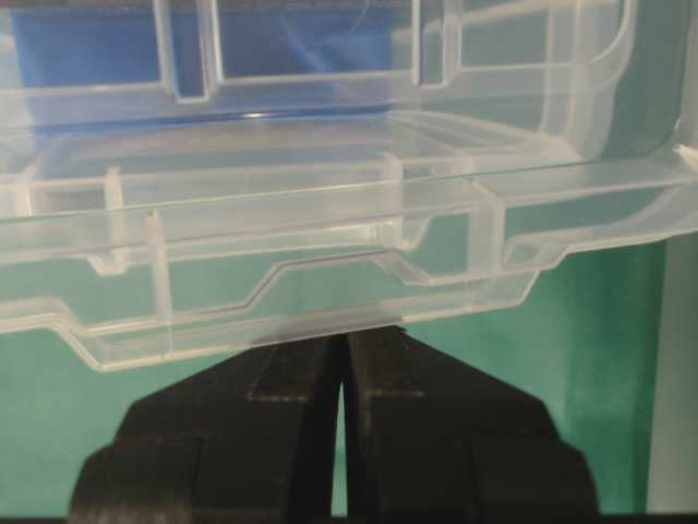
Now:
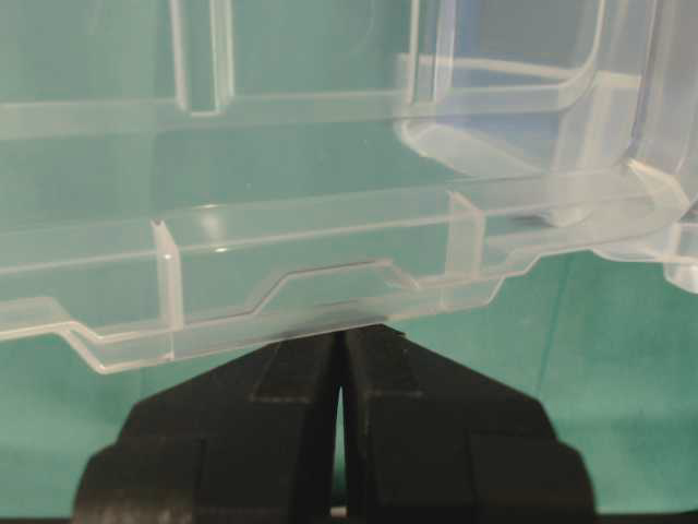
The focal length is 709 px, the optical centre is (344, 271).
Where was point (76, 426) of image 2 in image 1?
out of view
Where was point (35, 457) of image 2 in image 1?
out of view
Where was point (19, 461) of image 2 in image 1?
out of view
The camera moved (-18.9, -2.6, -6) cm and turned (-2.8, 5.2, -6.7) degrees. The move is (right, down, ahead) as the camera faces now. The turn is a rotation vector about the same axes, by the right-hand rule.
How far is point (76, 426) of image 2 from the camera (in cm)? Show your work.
Same point in image 1: out of view, so can't triangulate
Depth ~ 37.2 cm
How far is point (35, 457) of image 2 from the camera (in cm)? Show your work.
Same point in image 1: out of view, so can't triangulate
Depth ~ 37.1 cm
